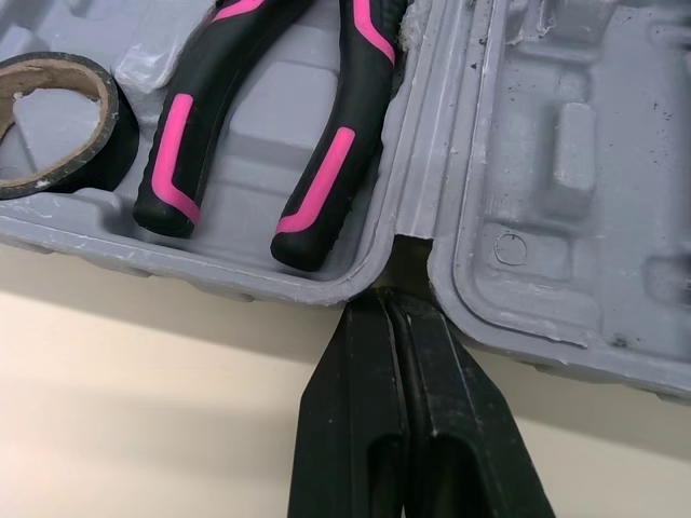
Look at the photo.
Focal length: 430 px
Looking at this photo, what's the depth of the spot at pixel (95, 137)?
Options: 217 mm | 99 mm | 147 mm
=> 99 mm
What is the true 3D distance from the spot at pixel (95, 137) to the spot at pixel (659, 308)?
Options: 136 mm | 89 mm | 206 mm
=> 136 mm
From the camera's viewpoint, is the spot at pixel (97, 110) closer in than the spot at pixel (470, 272)?
Options: No | Yes
=> No
